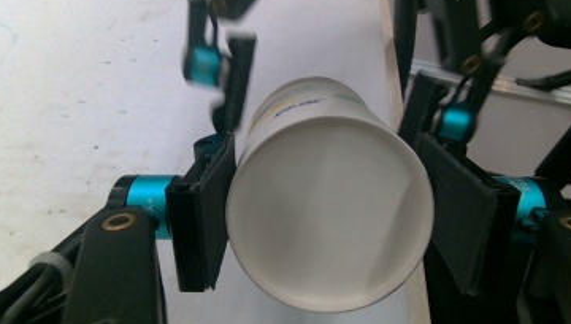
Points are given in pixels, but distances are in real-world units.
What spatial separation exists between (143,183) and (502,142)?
4.178 feet

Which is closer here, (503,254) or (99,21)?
(503,254)

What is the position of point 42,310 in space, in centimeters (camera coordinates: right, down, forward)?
(-4.2, 2.6, 6.1)

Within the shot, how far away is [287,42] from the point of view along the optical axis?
0.976 feet

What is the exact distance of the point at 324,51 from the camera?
0.293 meters

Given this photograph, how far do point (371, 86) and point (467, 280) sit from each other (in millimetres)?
214

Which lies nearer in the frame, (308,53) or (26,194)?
(26,194)

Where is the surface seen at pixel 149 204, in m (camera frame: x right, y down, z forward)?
(-0.032, 0.010, 0.082)

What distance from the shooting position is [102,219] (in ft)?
0.232

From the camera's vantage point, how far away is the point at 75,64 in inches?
10.58

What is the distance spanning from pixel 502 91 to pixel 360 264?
4.630ft

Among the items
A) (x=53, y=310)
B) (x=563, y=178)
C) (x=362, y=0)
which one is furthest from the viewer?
(x=563, y=178)

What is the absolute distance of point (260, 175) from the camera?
8.4cm

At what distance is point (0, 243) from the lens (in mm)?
191

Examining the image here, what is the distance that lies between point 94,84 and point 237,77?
0.591 ft

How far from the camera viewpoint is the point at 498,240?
0.241 ft

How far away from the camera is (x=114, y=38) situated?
287mm

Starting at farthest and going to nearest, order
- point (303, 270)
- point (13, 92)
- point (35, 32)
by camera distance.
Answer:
point (35, 32), point (13, 92), point (303, 270)

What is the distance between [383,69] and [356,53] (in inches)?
1.10

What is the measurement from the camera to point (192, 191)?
0.251ft

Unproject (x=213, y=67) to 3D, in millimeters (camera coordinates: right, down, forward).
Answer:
(-27, -35, 128)

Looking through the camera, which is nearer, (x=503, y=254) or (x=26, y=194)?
(x=503, y=254)
